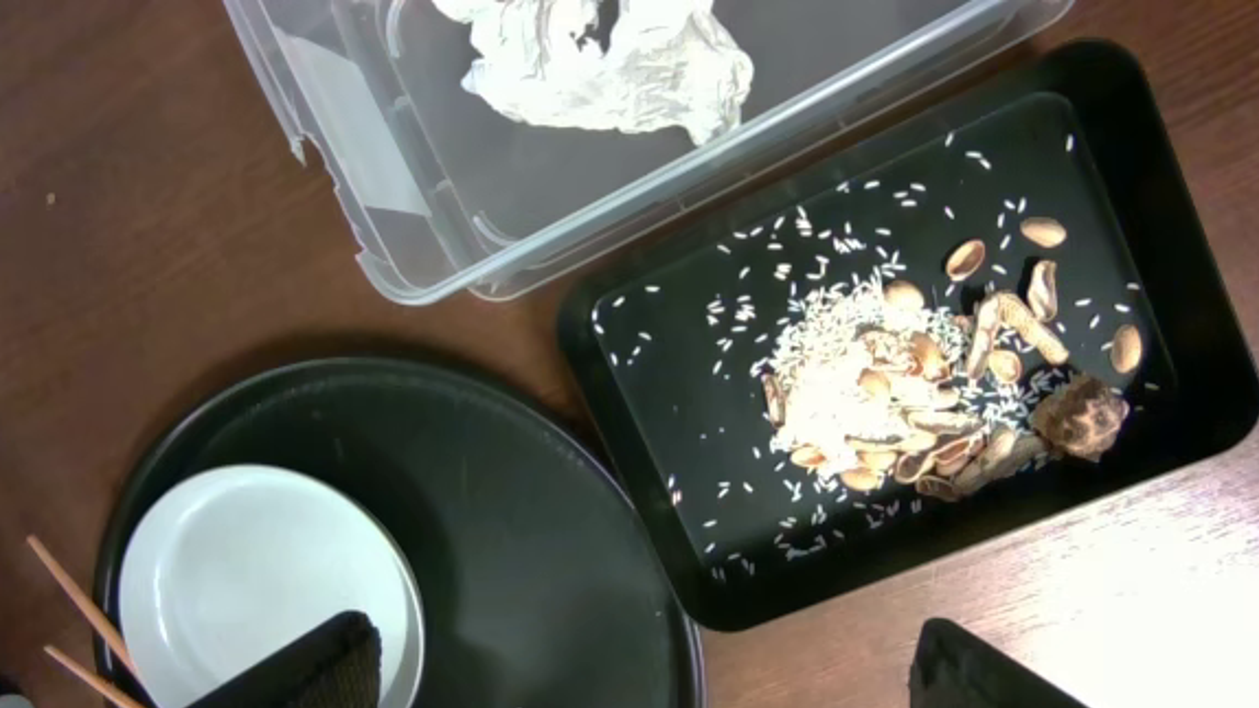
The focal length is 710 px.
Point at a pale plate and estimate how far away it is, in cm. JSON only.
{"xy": [259, 555], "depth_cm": 41.5}
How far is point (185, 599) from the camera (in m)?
0.425
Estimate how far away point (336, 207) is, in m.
0.385
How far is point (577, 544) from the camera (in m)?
0.386
